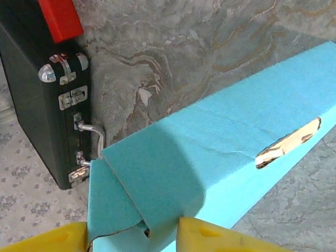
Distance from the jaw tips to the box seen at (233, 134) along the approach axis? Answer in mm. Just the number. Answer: 31
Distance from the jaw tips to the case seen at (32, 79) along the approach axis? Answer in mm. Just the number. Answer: 304
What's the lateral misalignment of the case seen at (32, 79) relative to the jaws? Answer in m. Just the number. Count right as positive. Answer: -0.125
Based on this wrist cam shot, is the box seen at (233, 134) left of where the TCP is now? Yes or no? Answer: no
